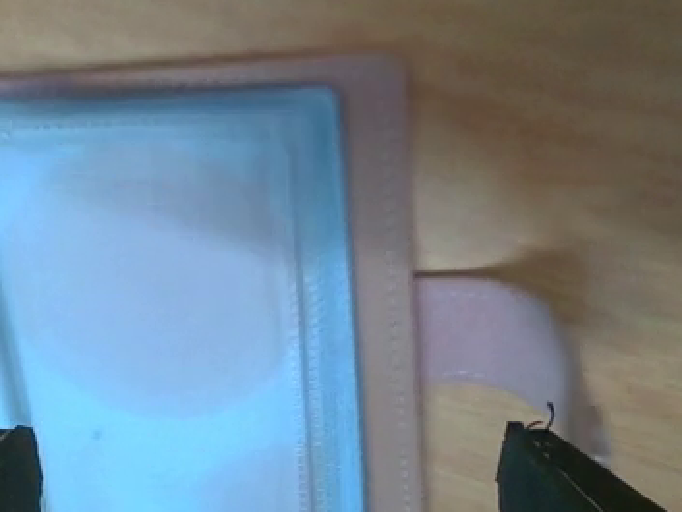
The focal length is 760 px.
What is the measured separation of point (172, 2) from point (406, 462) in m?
0.10

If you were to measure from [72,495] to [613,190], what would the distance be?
0.12 metres

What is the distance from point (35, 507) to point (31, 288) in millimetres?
64

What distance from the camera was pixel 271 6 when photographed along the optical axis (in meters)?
0.12

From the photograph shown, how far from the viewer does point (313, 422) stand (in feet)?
0.50

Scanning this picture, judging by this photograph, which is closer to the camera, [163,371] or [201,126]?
[201,126]

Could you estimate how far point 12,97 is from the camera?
5.31 inches

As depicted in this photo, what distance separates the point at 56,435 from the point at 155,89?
3.06 inches

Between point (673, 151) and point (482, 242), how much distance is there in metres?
0.03

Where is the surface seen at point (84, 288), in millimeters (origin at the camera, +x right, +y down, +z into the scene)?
(-50, 6, 146)

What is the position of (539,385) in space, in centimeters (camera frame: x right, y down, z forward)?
(3.6, 2.3, 14.6)

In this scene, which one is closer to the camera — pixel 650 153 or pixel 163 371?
pixel 650 153

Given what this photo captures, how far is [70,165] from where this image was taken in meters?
0.14

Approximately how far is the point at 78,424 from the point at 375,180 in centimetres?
8.2

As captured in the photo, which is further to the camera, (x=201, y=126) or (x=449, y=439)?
(x=449, y=439)

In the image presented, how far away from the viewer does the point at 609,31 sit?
0.391 feet

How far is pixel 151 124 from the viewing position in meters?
0.13

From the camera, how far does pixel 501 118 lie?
12.6cm

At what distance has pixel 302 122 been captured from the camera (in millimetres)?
129

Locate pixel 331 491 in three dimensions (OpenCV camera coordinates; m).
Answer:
(-0.002, 0.047, 0.158)

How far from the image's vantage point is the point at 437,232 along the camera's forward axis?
0.14 metres
